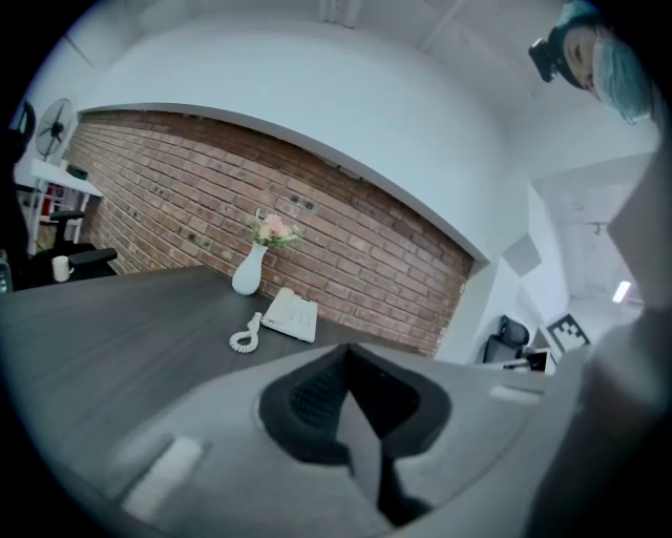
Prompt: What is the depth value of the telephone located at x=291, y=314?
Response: 0.494m

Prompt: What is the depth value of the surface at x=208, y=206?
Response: 0.581m

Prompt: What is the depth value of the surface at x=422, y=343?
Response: 0.853m

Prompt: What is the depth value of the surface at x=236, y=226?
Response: 0.619m

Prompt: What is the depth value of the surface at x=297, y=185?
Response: 0.661m

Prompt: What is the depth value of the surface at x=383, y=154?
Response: 0.584m

